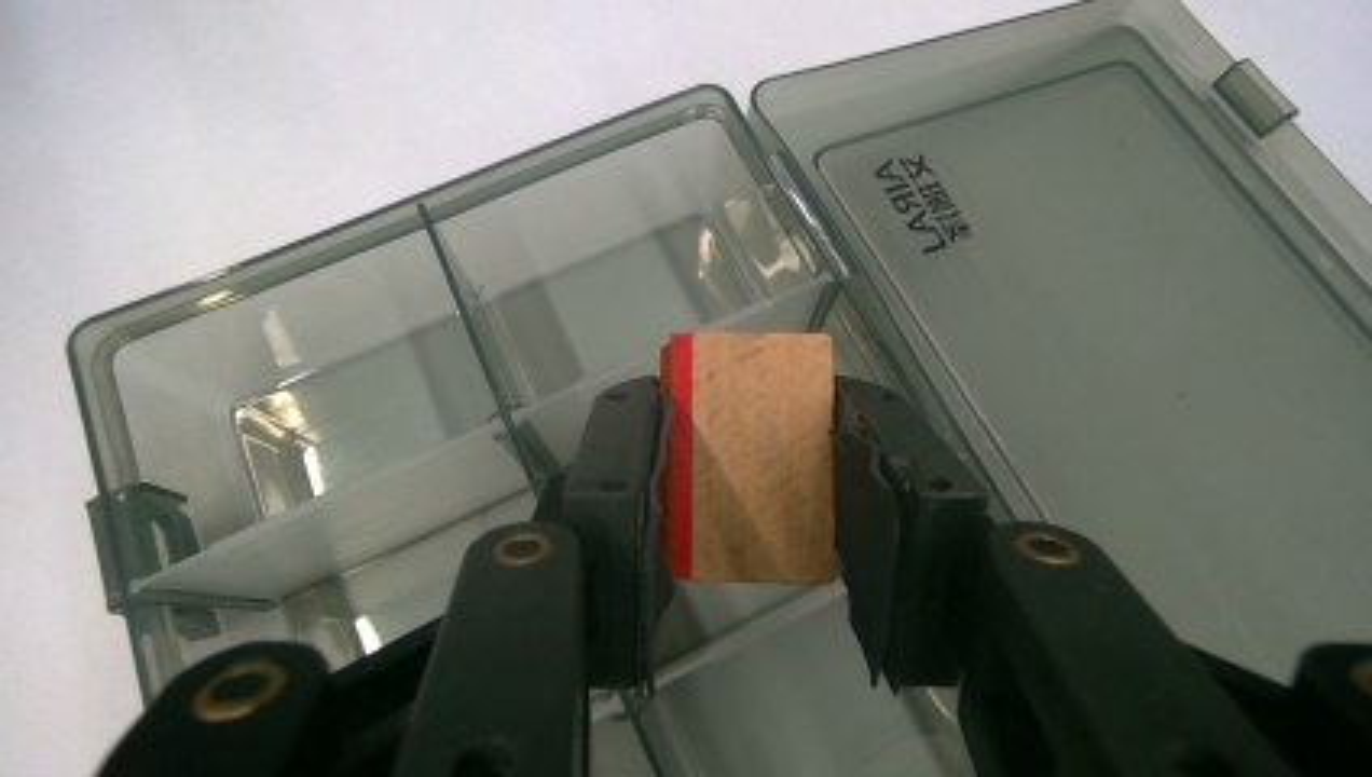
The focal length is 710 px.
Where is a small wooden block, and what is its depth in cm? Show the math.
Location: (762, 454)
Edge pixels: (749, 335), (749, 581)
Apparent size = 581 - 335 = 246 px
True size ~ 3.2 cm
Depth = focal length * true size / apparent size = 710 * 3.2 / 246 = 9.2 cm
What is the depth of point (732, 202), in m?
0.177
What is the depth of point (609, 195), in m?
0.153
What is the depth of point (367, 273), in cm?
13.9
